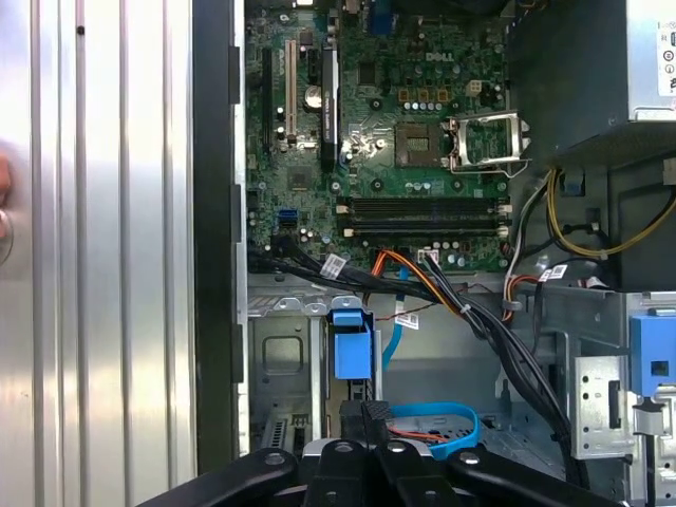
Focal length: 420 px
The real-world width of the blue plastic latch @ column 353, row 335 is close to 0.021 meters.
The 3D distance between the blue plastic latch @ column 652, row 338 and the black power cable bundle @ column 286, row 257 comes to 0.248 meters.
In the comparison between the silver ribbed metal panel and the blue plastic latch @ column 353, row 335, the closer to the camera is the blue plastic latch.
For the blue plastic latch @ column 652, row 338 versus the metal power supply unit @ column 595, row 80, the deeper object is the metal power supply unit.
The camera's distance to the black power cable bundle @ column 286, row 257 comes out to 0.338 meters.
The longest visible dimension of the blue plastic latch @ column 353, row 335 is 0.040 meters.
